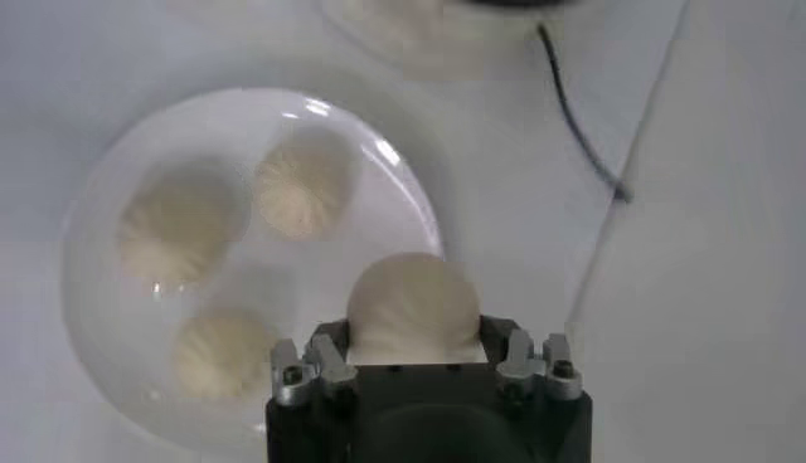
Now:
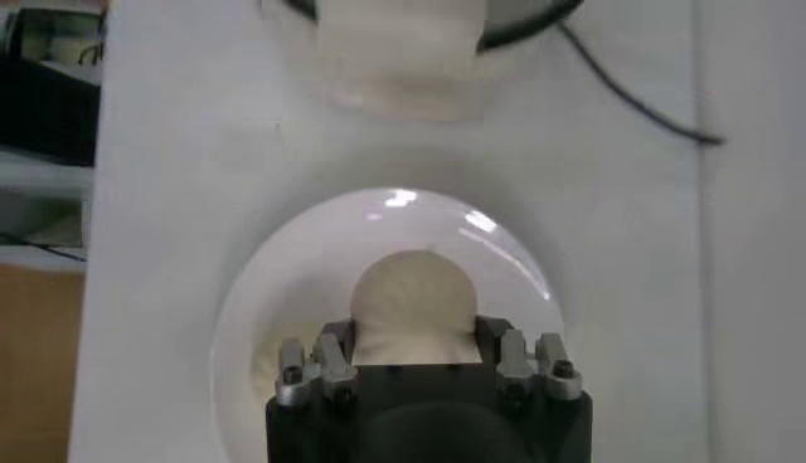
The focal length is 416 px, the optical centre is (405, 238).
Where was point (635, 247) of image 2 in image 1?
[528, 259]
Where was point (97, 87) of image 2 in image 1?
out of view
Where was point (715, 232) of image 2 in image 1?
[596, 274]
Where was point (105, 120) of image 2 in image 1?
out of view
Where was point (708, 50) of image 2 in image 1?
[654, 122]
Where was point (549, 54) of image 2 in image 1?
[528, 59]
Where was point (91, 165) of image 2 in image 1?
out of view
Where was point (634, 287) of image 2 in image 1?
[512, 292]
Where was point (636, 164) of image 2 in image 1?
[559, 189]
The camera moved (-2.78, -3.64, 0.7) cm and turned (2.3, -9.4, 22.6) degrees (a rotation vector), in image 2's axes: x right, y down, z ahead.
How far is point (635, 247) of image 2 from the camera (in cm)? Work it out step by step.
Same point in image 1: (528, 259)
Lens distortion: small
Corrected for the turn = (528, 259) rotated by (-2.3, 9.4, -22.6) degrees = (607, 211)
Disparity in y = 211 − 247 = -36 px
Pixels from centre = 211 − 238 = -27 px
Depth = (focal length × move down − pixels from centre × move ahead) / disparity = (416 × (-3.64) − (-27) × 0.7) / (-36) = (-1514.24 − (-18.9)) / (-36) = -1495.34 / (-36) = 41.5 cm
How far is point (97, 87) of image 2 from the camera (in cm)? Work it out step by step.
Same point in image 1: out of view, so can't triangulate
Estimated depth ≈ 84.1 cm
